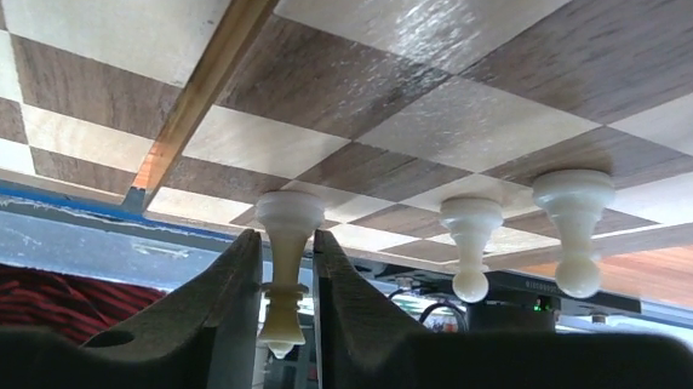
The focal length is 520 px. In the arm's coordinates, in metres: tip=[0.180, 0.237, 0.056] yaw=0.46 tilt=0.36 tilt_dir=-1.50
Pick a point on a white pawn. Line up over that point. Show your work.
White pawn: at (574, 193)
Where the gripper would land: (286, 241)
Error right in the image ≈ 0.059 m
Error up in the image ≈ 0.048 m
Image right, in the arm's axes = (cos(yaw), sin(yaw)) = (cos(0.46), sin(0.46)) = (0.896, 0.444)
Image up, in the arm's axes = (-sin(yaw), cos(yaw)) = (-0.444, 0.896)
Move = error right × image right + error up × image up = 0.059 × (0.896, 0.444) + 0.048 × (-0.444, 0.896) = (0.032, 0.069) m
New position = tip + move = (0.180, 0.237) + (0.032, 0.069) = (0.212, 0.306) m
Distance to move = √(0.032² + 0.069²) = 0.076 m
Lined up before moving (within 0.02 m)? 0.076 ≥ 0.02, so no
